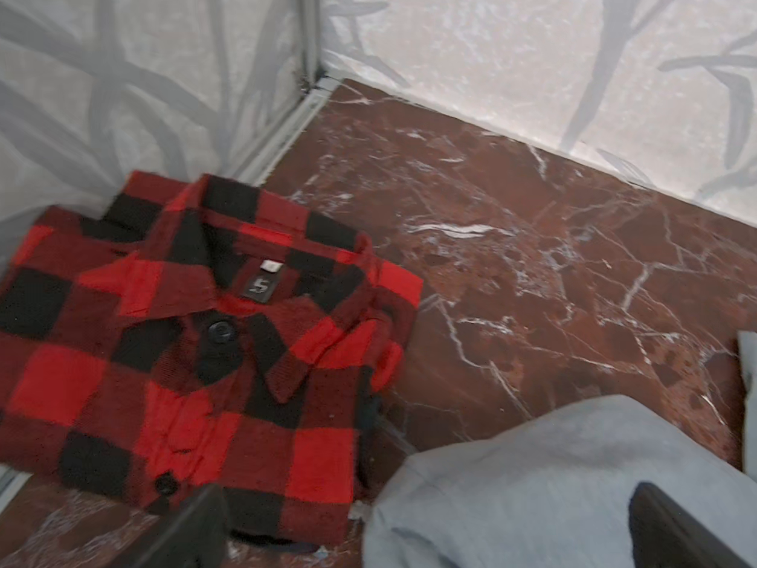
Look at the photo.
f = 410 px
Question: Does the left side of the frame lie nearer to the red-and-black plaid flannel shirt at pixel (138, 385) than the right side does?
Answer: yes

Question: Where should a robot be, left or right of the red-and-black plaid flannel shirt at pixel (138, 385), to pull it away from the side edge of the picture it's nearest?
Answer: right

